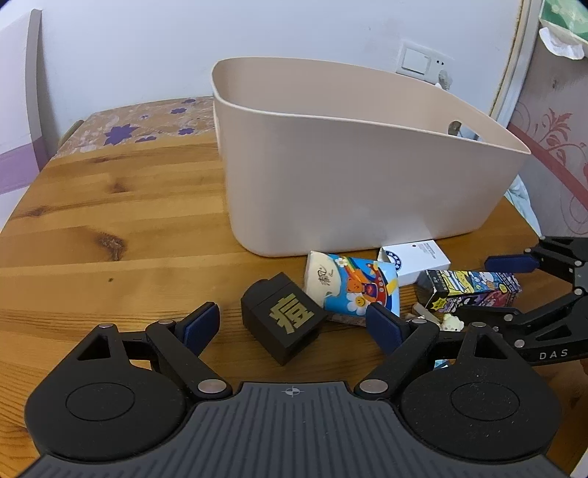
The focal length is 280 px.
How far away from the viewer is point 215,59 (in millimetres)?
428

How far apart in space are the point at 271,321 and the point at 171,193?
0.594ft

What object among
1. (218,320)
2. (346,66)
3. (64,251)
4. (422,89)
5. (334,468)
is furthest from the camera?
(422,89)

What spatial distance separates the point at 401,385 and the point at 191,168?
29.4 centimetres

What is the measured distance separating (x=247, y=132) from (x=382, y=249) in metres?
0.141

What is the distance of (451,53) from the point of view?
47.7 centimetres

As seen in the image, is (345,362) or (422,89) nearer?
(345,362)

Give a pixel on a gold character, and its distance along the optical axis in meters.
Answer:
[281, 318], 0.142 meters

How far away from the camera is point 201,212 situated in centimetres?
23.9

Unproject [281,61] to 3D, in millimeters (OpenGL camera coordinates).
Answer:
(-13, 197, -256)

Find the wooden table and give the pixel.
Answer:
[110,221]

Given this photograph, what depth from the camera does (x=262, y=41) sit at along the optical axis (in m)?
0.423

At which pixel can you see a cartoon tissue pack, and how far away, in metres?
(351, 285), 0.172 metres

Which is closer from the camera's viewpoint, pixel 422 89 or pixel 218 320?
pixel 218 320

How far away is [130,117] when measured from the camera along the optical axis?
39.3 cm

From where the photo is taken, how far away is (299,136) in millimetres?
124

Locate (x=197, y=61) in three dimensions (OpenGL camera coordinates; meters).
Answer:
(-0.184, 0.345, -0.423)

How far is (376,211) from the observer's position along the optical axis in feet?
0.587

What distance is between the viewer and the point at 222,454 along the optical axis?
39mm

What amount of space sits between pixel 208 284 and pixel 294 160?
0.108 m
